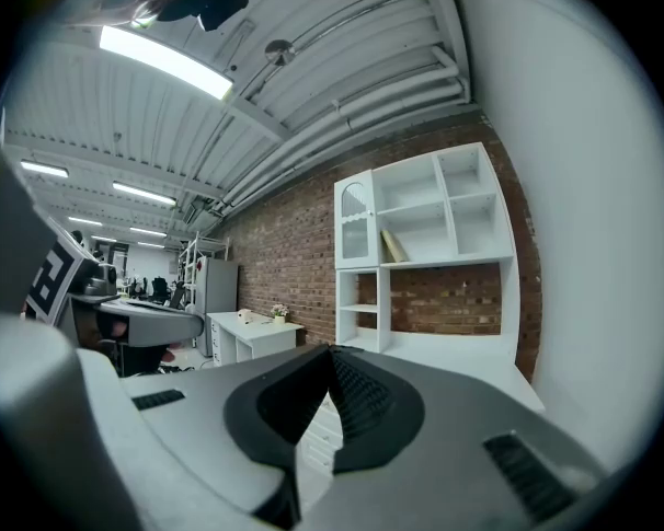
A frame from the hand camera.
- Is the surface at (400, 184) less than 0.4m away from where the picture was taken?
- No
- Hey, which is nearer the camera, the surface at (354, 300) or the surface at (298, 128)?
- The surface at (354, 300) is nearer.
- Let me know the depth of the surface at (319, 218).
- 1.65m or so.
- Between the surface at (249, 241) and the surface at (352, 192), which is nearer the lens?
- The surface at (352, 192) is closer to the camera.
